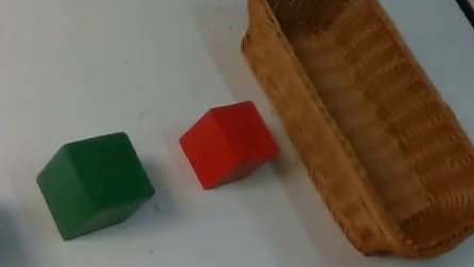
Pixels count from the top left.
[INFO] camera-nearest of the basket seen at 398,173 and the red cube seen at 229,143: The red cube.
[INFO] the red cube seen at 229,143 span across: 0.068 m.
